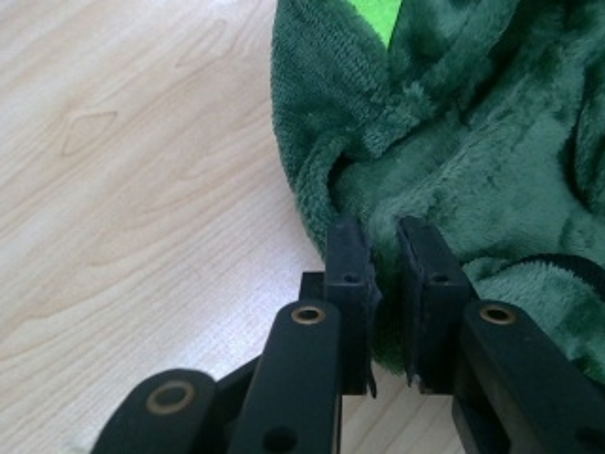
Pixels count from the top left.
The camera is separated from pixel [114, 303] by 17.8cm.
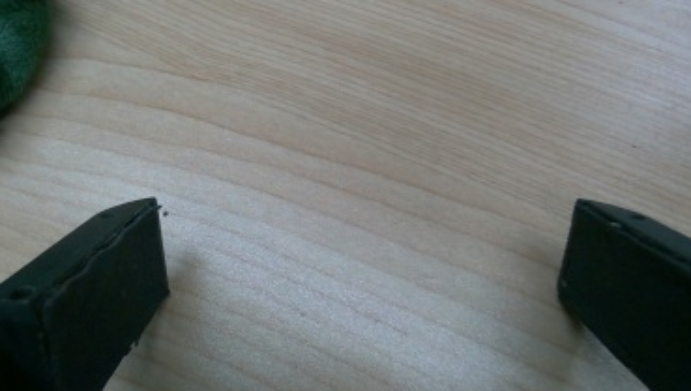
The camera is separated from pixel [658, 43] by 13.5cm.
